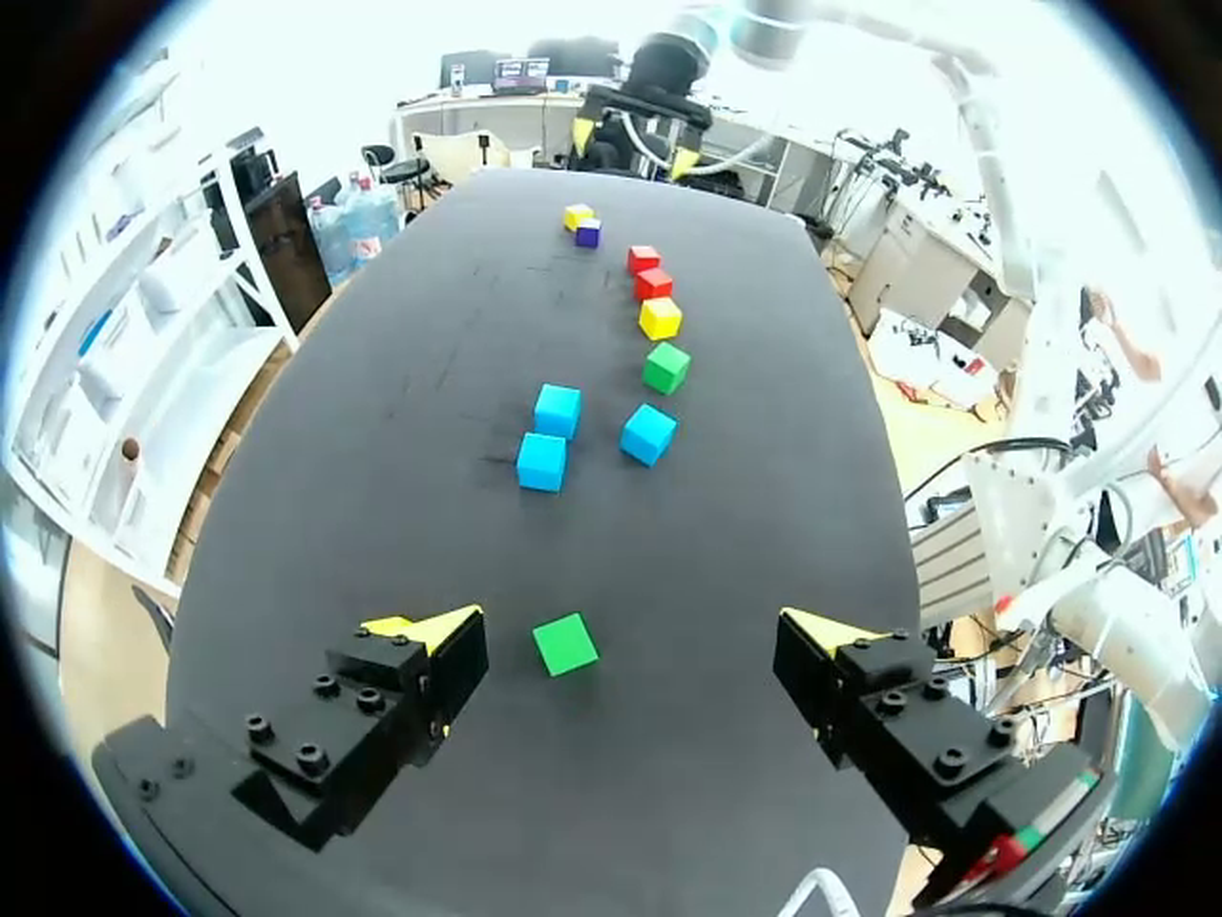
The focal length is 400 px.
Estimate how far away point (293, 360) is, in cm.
32.7
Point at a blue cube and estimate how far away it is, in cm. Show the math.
Position in the image: (646, 438)
Endpoints: (635, 457), (659, 411)
Apparent size = √((659 − 635)² + (457 − 411)²) = 52 px
Actual size ≈ 4.0 cm
Depth = focal length × actual size / apparent size = 400 × 4.0 / 52 = 30.8 cm
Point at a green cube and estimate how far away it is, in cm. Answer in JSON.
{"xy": [566, 648], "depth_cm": 21.7}
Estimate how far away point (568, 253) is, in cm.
46.9
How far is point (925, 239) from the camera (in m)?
1.22
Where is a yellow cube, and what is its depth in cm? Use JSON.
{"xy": [659, 314], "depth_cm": 37.6}
